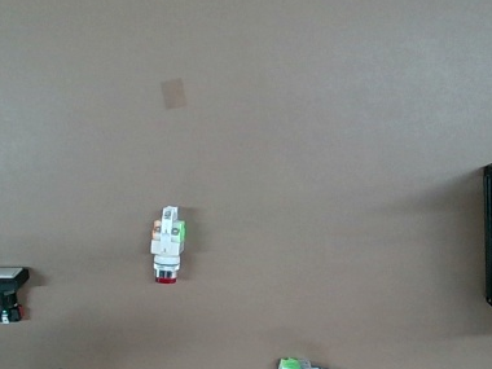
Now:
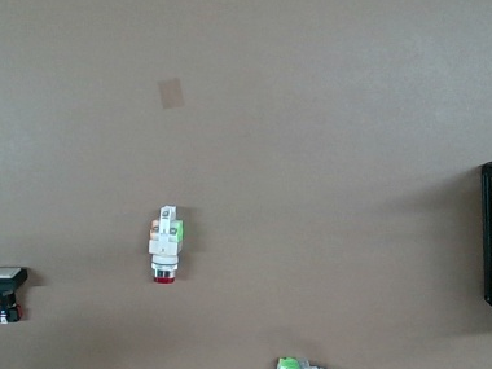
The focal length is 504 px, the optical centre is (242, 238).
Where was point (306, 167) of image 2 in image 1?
[308, 168]
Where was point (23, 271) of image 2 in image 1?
[25, 270]
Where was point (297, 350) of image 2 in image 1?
[298, 350]
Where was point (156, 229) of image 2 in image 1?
[158, 230]
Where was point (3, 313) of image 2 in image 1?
[4, 313]
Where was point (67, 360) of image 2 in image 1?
[69, 360]
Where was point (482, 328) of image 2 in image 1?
[483, 329]
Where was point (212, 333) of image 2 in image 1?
[214, 333]
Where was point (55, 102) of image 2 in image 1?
[57, 102]
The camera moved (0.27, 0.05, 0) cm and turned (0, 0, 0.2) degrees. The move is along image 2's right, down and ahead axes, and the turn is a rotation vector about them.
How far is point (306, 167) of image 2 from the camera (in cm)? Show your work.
Same point in image 1: (308, 168)
Lens distortion: small
Without the rotation = (308, 168) rotated by (0, 0, -0.2) degrees = (308, 168)
Shift in x = 308 - 306 = 2 px, too small to triangulate
Depth: about 55.2 cm
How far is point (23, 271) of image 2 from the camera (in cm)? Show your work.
Same point in image 1: (25, 270)
Lens distortion: small
Without the rotation = (25, 270) rotated by (0, 0, -0.2) degrees = (25, 271)
Shift in x = 25 - 23 = 2 px, too small to triangulate
Depth: about 57.2 cm
